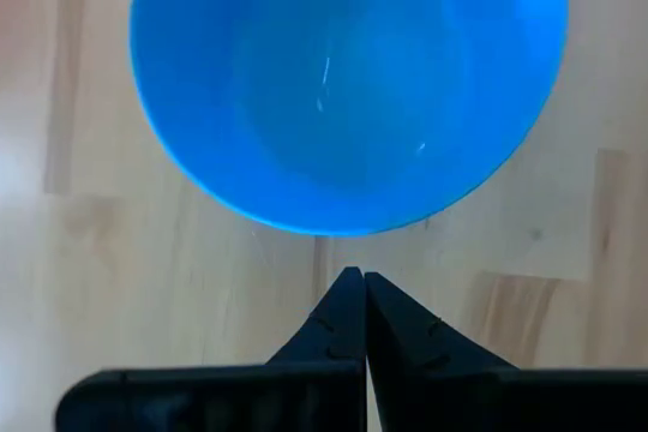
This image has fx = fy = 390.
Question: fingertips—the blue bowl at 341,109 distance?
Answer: 7.3 cm

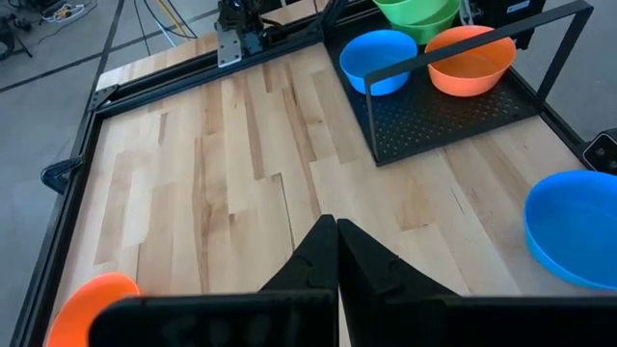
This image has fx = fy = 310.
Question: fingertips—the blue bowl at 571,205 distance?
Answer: 35.9 cm

